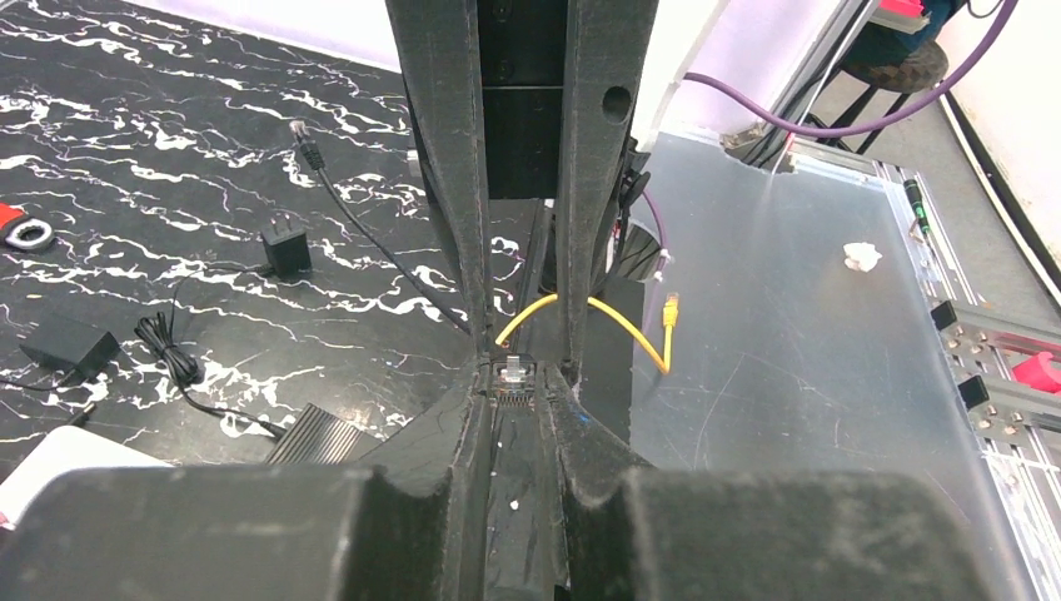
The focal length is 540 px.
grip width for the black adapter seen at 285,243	3.7 cm
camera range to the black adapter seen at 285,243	49.3 cm
